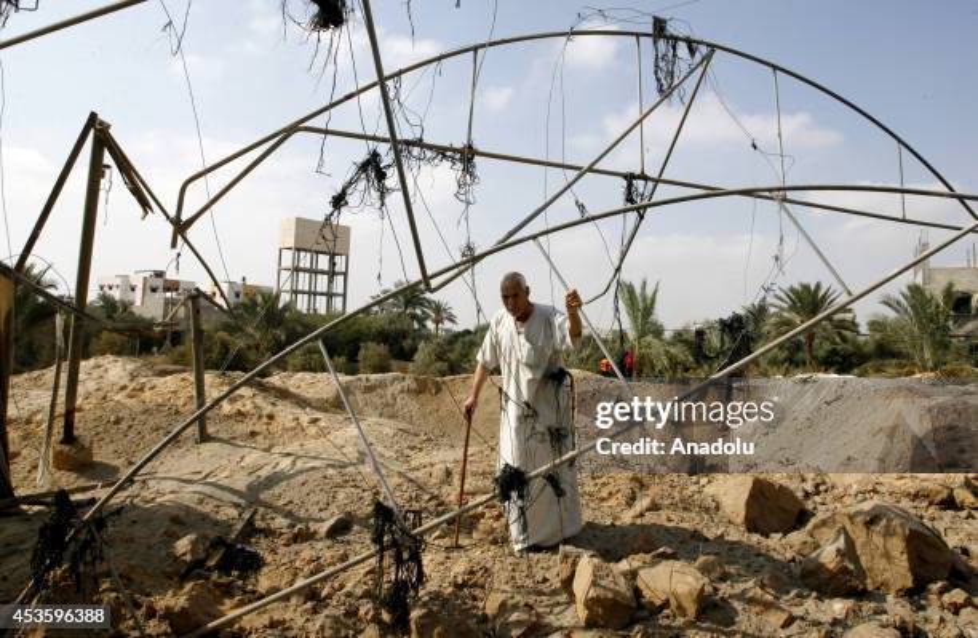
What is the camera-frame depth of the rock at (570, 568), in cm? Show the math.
Edges: (581, 548), (567, 597)
Real size across the line of sight ≈ 27.3 cm
Size in pixels = √((581 - 567)² + (597 - 548)²) = 51 px
Focal length ≈ 790 px
Distance from the camera = focal length · real size / size in pixels = 790 · 27.3 / 51 = 422.9 cm
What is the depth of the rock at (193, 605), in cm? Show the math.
Edges: (158, 618), (215, 587)
Real size across the line of sight ≈ 32.1 cm
Size in pixels = √((215 - 158)² + (618 - 587)²) = 65 px
Distance from the camera = focal length · real size / size in pixels = 790 · 32.1 / 65 = 390.1 cm
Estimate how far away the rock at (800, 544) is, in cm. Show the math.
Edges: (787, 552), (809, 533)
Real size across the line of sight ≈ 18.4 cm
Size in pixels = √((809 - 787)² + (552 - 533)²) = 29 px
Distance from the camera = focal length · real size / size in pixels = 790 · 18.4 / 29 = 501.2 cm
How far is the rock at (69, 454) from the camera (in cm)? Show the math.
Edges: (51, 454), (92, 454)
Real size across the line of sight ≈ 33.9 cm
Size in pixels = 92 - 51 = 41 px
Distance from the camera = focal length · real size / size in pixels = 790 · 33.9 / 41 = 653.2 cm
